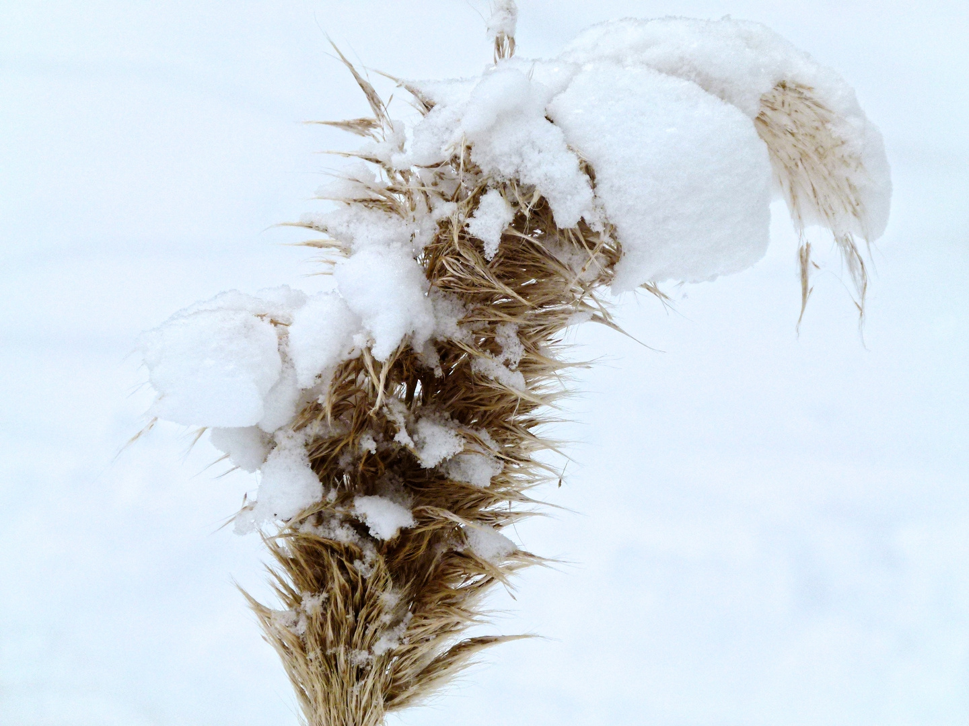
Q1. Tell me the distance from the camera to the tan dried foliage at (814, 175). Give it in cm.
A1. 25.7

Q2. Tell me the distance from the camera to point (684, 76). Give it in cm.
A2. 23.6

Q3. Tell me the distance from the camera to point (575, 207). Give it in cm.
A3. 22.5

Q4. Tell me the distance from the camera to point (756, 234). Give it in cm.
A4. 23.4

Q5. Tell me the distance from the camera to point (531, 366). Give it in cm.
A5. 25.3

